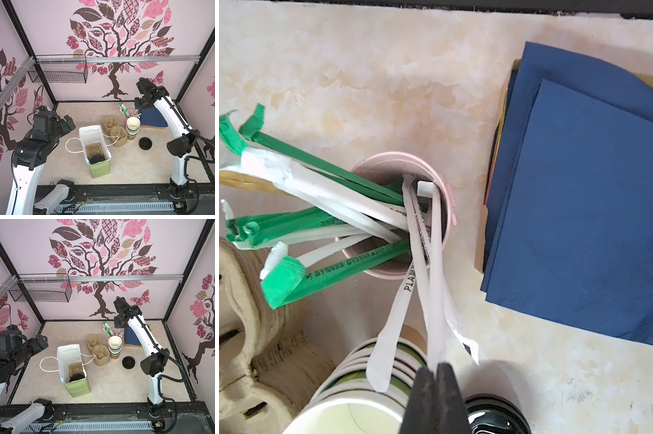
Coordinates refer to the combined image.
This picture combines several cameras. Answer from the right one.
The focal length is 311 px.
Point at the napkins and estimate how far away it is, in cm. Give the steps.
Pixel: (604, 228)
Opposite edges: (587, 330), (642, 82)
Apparent size = sqrt((642 - 587)^2 + (330 - 82)^2) = 254 px
Real size: about 23.4 cm
Depth = focal length * real size / apparent size = 311 * 23.4 / 254 = 28.7 cm
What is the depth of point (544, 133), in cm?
29.0
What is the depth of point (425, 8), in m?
0.389
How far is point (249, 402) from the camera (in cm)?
22.6
